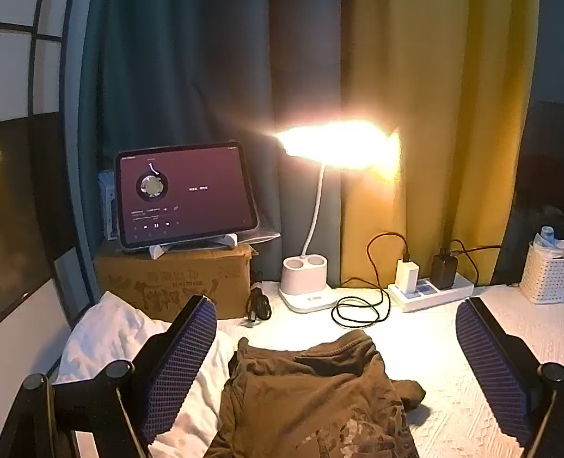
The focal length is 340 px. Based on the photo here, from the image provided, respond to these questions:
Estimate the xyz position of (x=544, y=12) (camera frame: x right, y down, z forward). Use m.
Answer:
(0.572, -0.496, 0.461)

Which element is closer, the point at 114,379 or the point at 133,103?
the point at 114,379

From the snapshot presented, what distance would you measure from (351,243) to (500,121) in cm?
37.9

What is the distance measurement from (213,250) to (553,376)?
0.530 meters

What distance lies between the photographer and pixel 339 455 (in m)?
0.295

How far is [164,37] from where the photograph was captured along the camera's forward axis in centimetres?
54.4

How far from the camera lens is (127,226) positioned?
519mm

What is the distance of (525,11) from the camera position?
0.358 metres

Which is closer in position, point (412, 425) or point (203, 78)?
point (412, 425)

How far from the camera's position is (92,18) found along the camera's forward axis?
0.437 m

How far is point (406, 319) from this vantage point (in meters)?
0.581

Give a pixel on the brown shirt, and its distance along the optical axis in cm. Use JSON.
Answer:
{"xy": [318, 439], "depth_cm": 32.9}

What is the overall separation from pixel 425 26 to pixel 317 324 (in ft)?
1.800

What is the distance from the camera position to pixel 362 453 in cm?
28.9

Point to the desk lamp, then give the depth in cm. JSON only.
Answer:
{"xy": [334, 140], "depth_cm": 51.8}

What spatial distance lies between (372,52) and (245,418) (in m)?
0.558

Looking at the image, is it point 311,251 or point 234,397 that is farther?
point 311,251

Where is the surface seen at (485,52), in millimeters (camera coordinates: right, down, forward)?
(348, -315, 450)

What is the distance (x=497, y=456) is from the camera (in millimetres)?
273
